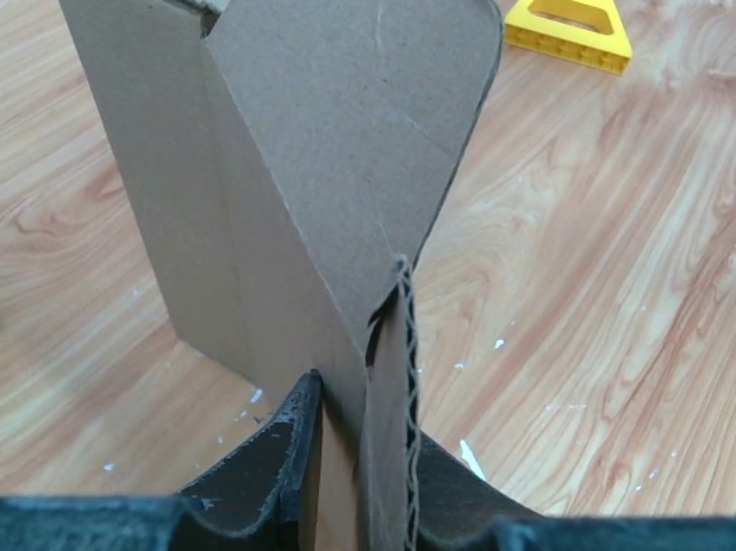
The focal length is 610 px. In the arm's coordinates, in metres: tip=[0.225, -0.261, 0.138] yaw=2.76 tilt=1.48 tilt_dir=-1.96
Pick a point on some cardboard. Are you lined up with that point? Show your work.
Cardboard: pixel (291, 87)
Spot straight below the gripper: (343, 388)
Error right in the image ≈ -0.015 m
Error up in the image ≈ 0.030 m
Image right, in the arm's axes = (cos(yaw), sin(yaw)) = (cos(2.76), sin(2.76)) = (-0.928, 0.372)
Image up, in the arm's axes = (-sin(yaw), cos(yaw)) = (-0.372, -0.928)
Move = error right * image right + error up * image up = -0.015 * (-0.928, 0.372) + 0.030 * (-0.372, -0.928) = (0.003, -0.033) m
Goal = tip + move = (0.225, -0.261) + (0.003, -0.033) = (0.228, -0.294) m
Distance to move = sqrt(0.003^2 + (-0.033)^2) = 0.033 m
Lined up (within 0.02 m)? 0.033 >= 0.02, so no
